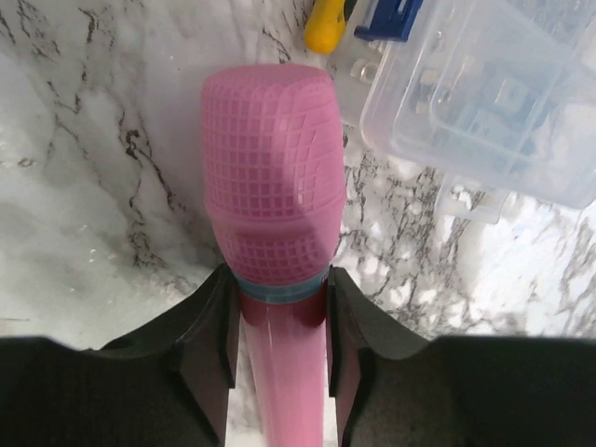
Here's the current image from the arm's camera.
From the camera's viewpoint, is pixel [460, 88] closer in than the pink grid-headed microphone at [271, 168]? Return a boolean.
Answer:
False
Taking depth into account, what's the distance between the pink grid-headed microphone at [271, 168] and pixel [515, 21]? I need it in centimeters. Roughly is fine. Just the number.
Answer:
10
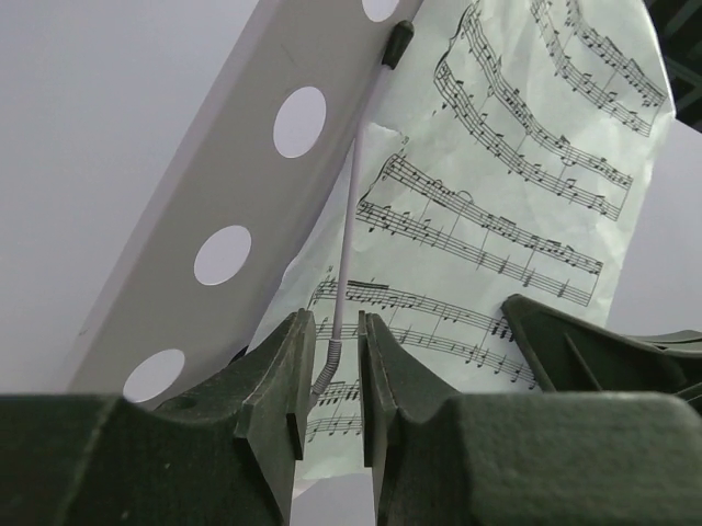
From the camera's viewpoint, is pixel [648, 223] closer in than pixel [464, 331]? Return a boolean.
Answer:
False
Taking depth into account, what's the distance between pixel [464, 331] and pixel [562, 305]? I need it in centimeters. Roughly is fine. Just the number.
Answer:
6
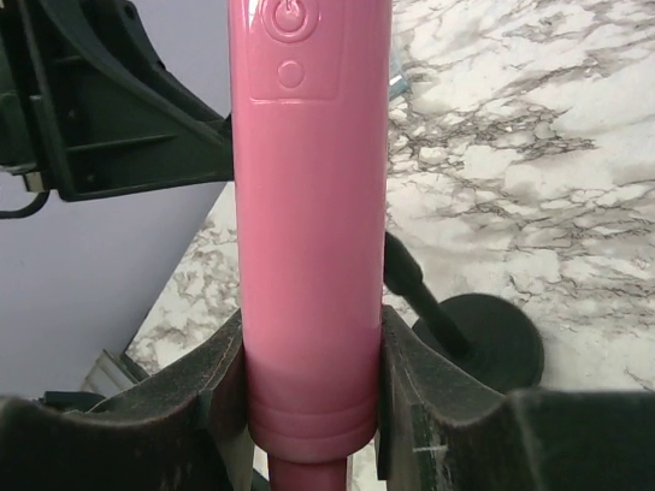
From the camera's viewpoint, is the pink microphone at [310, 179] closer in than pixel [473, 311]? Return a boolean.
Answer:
True
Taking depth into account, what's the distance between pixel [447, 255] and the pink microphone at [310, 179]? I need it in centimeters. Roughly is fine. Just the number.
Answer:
36
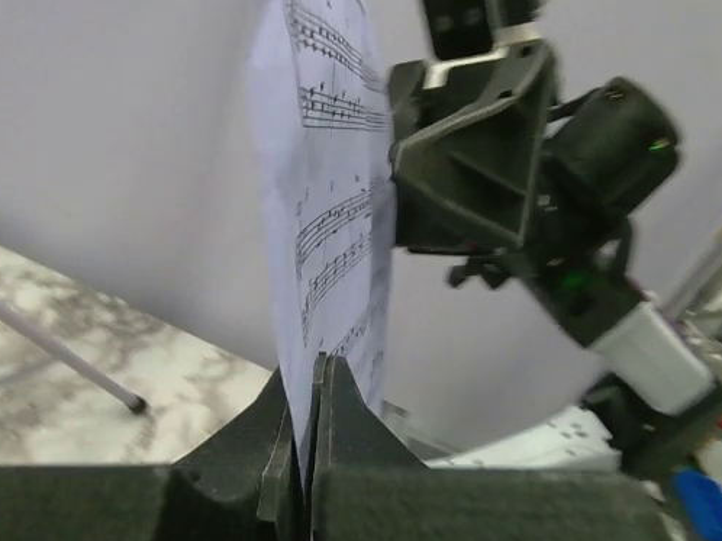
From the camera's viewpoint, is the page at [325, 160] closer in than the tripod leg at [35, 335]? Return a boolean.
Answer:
True
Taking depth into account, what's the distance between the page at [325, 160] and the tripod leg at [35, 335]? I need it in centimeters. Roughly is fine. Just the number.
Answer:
49
